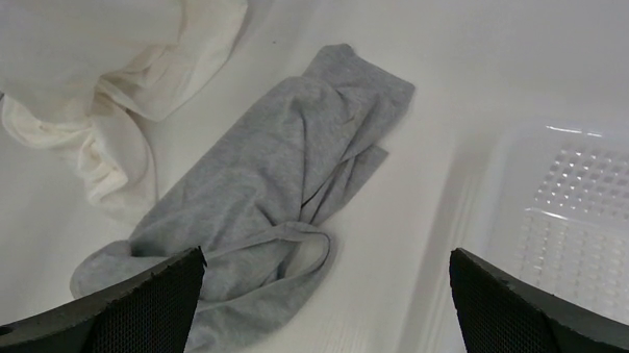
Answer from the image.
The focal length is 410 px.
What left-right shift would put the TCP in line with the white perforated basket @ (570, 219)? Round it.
About 23 cm to the right, I think.
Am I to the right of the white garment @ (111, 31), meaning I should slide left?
yes
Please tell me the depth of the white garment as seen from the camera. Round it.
About 42 cm.
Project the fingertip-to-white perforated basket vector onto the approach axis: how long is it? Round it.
Roughly 15 cm ahead of the tips.
